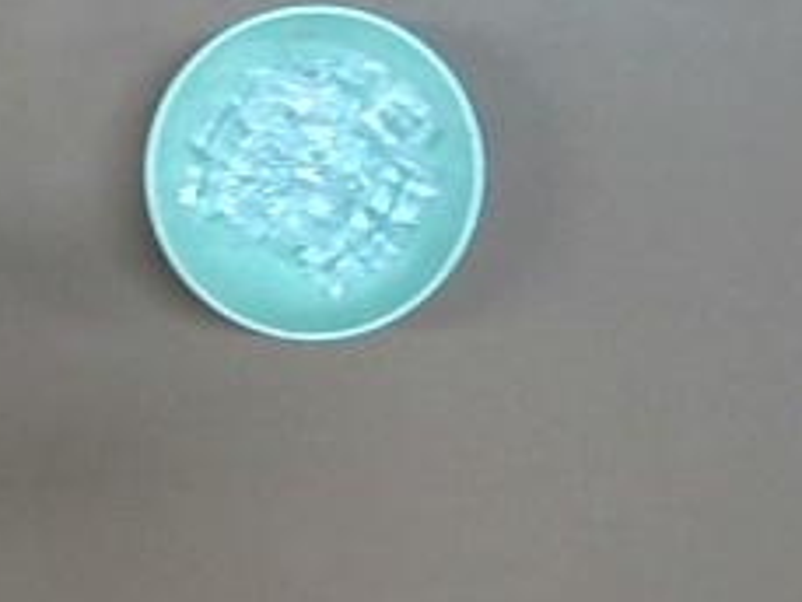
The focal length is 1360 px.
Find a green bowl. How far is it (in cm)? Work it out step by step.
Location: (250, 281)
Opposite edges: (145, 173), (485, 173)
Size in the image = 485 - 145 = 340 px
True size ~ 13.8 cm
Depth = focal length * true size / size in the image = 1360 * 13.8 / 340 = 55.2 cm
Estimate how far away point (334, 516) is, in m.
0.62
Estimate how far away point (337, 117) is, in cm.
56.6
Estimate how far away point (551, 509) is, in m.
0.62
